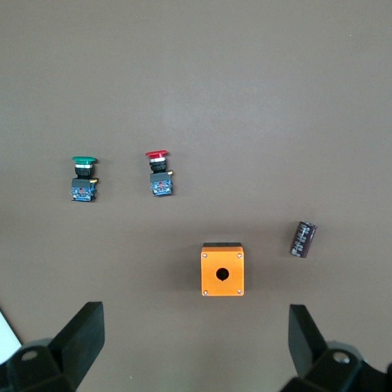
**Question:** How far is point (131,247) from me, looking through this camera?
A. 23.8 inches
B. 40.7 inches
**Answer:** A

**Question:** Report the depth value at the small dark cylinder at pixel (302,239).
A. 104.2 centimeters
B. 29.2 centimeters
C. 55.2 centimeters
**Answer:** C

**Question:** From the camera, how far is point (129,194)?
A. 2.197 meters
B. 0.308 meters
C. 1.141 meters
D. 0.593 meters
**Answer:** D

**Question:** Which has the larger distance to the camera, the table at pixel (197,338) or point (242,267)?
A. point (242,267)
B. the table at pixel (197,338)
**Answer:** B

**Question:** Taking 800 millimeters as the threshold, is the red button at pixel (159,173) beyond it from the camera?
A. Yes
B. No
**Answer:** B

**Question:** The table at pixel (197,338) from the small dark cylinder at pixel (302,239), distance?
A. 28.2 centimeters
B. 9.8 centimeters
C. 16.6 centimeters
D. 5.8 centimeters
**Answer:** A

